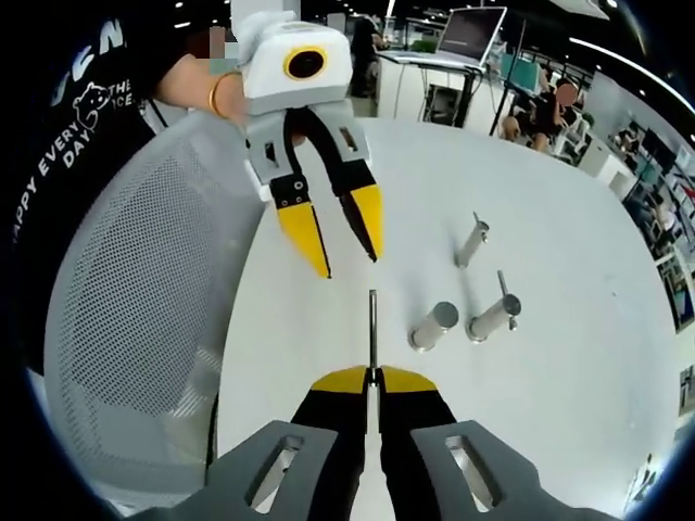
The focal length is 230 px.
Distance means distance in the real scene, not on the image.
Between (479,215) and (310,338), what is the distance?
268 millimetres

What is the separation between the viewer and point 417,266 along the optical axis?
9.39 inches

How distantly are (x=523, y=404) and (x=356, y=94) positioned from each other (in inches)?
141.11

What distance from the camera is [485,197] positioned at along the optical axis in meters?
0.314

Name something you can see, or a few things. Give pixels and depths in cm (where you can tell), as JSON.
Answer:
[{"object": "cotter pin", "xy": [371, 331]}, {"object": "bare pin", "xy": [434, 325], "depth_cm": 14.2}]

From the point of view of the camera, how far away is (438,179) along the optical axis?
329mm

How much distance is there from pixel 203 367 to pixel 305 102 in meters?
0.311

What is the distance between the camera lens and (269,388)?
165 millimetres

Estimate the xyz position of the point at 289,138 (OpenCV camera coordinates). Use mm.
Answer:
(-51, -89, 139)

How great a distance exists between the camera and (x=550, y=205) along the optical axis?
0.325m

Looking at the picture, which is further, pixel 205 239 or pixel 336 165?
pixel 205 239

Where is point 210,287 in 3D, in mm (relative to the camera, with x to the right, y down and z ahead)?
(-182, 27, 232)

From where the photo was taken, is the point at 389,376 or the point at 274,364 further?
the point at 274,364

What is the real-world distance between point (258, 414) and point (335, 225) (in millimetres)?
215

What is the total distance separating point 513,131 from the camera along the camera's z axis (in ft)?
4.806

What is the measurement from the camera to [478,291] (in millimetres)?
223

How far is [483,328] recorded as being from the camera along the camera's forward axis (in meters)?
0.175

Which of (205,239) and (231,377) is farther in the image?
(205,239)
